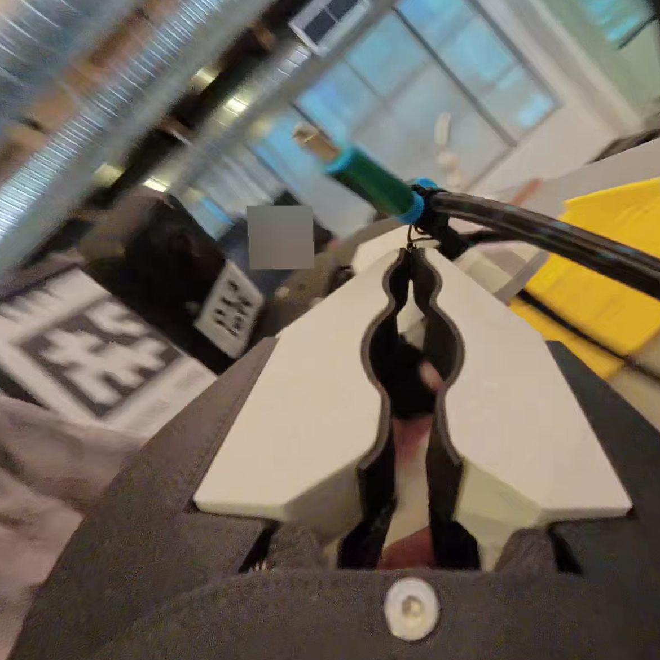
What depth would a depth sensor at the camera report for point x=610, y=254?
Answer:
Roughly 8.5 cm from the viewpoint.
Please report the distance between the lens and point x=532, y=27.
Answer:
Depth: 433.0 cm.
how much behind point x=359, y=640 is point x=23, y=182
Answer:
It's 336.7 cm farther away.
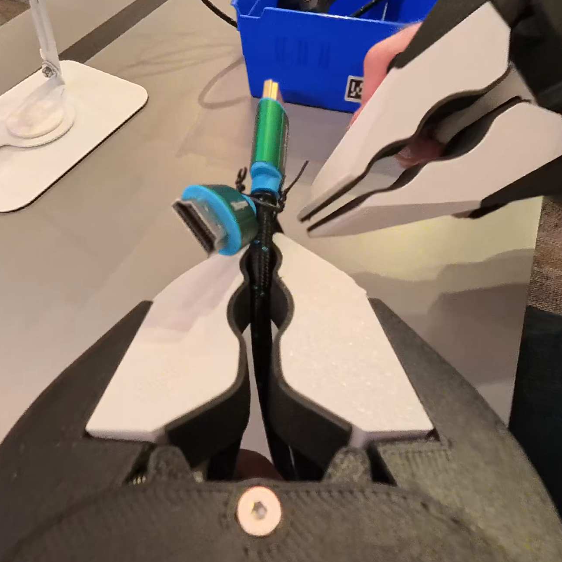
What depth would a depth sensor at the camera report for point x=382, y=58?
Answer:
Roughly 16.4 cm from the viewpoint.
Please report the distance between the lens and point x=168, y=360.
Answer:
Depth: 7.6 cm.
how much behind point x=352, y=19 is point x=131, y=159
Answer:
It's 5.5 cm farther away.
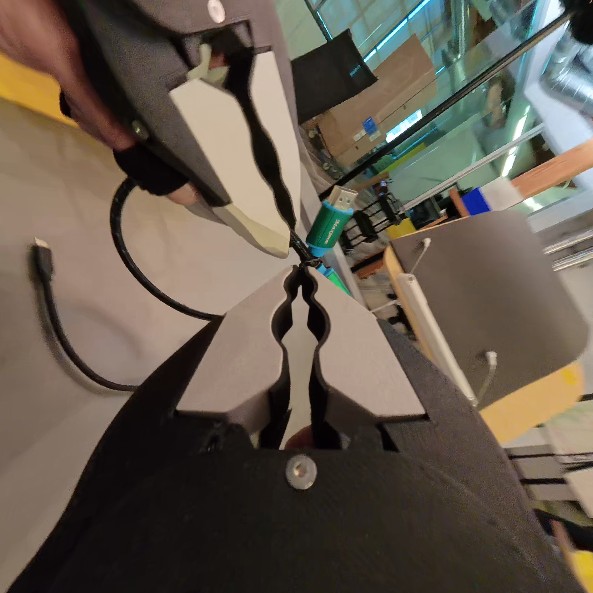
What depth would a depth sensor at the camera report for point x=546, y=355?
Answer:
Roughly 41.2 cm from the viewpoint.
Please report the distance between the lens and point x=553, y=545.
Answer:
Depth: 195.0 cm.
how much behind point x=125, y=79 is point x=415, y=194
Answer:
It's 437.3 cm farther away.
